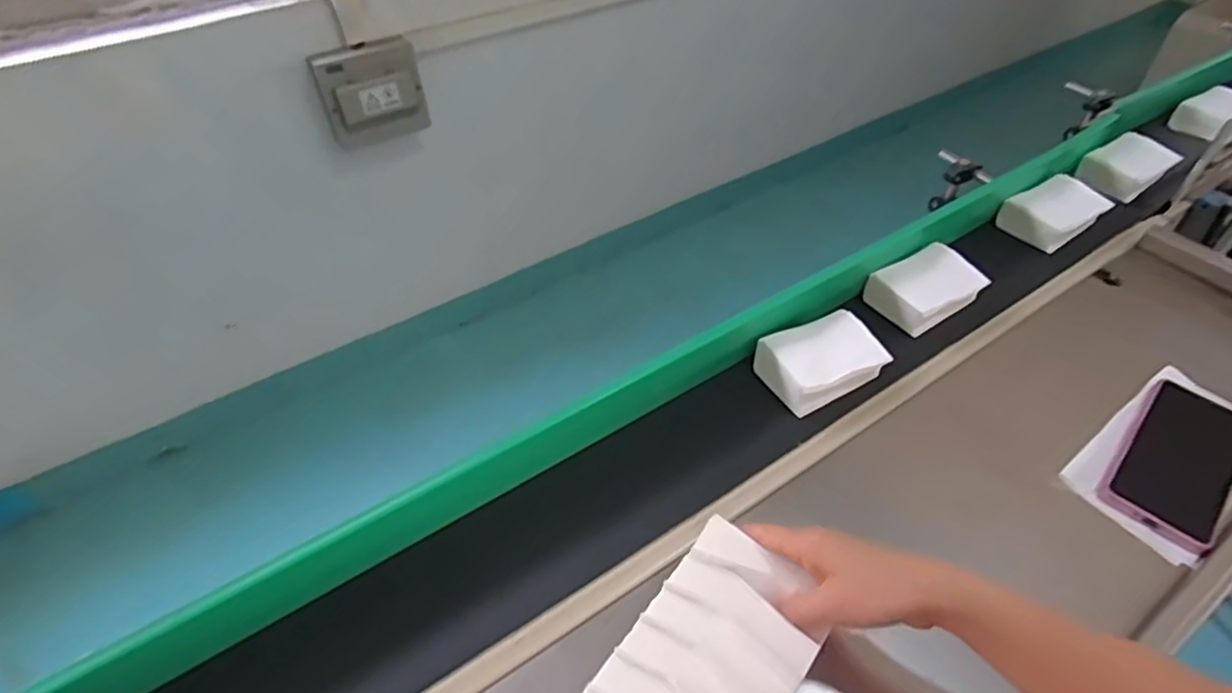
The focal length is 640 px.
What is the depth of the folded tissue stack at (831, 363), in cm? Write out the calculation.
Opposite edges: (766, 386), (870, 331)
True span ≈ 11.3 cm
Span in pixels = sqrt((870 - 766)^2 + (386 - 331)^2) = 118 px
Depth = focal length * true span / span in pixels = 640 * 11.3 / 118 = 61.3 cm
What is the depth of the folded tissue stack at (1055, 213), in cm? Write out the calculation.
Opposite edges: (995, 224), (1114, 204)
True span ≈ 14.8 cm
Span in pixels = sqrt((1114 - 995)^2 + (224 - 204)^2) = 121 px
Depth = focal length * true span / span in pixels = 640 * 14.8 / 121 = 78.3 cm
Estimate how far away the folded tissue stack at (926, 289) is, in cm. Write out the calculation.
Opposite edges: (880, 314), (966, 259)
True span ≈ 10.9 cm
Span in pixels = sqrt((966 - 880)^2 + (314 - 259)^2) = 102 px
Depth = focal length * true span / span in pixels = 640 * 10.9 / 102 = 68.4 cm
